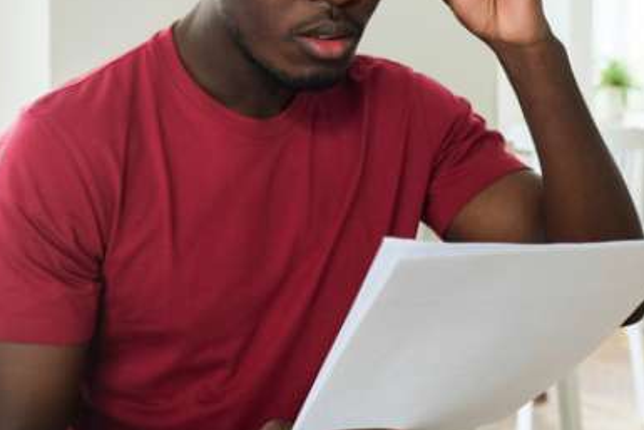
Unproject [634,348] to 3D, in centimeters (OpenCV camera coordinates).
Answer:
(89, 38, 380)

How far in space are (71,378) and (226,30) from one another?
1.30 ft

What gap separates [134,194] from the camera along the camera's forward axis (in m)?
1.36

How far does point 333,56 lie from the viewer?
1353 mm

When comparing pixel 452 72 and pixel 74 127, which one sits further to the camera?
pixel 452 72

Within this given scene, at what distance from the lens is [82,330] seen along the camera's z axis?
50.8 inches

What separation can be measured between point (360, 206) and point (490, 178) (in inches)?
7.7

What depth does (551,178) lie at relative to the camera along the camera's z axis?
1497mm

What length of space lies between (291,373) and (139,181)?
0.26 metres

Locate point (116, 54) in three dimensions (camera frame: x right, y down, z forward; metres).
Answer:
(-0.33, -0.26, 2.16)

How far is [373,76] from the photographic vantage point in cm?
157

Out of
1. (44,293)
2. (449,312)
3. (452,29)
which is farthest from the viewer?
(452,29)

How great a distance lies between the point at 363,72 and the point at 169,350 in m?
0.42

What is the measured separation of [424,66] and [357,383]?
4.91 feet

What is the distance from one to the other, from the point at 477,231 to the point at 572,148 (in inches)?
6.5

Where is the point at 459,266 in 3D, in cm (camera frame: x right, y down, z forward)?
(10, 4, 100)

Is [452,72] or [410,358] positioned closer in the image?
[410,358]

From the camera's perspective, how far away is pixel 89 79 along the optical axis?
1.40 metres

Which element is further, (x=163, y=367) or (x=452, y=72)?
(x=452, y=72)

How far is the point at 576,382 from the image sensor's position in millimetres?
2583

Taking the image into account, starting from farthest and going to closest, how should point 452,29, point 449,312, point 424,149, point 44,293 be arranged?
point 452,29
point 424,149
point 44,293
point 449,312

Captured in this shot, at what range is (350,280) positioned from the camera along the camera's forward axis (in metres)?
1.45

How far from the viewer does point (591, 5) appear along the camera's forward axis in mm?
5194
